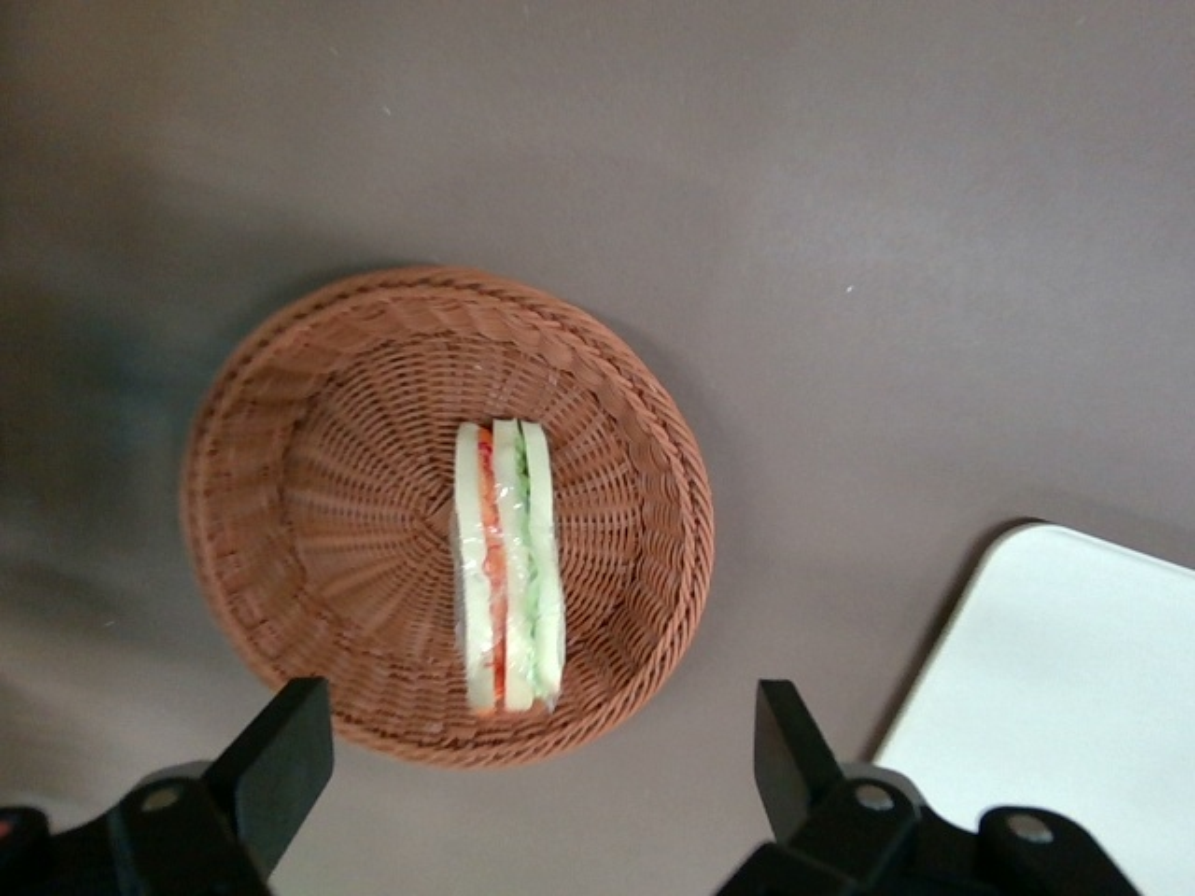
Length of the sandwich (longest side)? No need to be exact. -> 15 cm
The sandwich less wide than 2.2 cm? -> Nope
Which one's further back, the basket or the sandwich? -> The basket
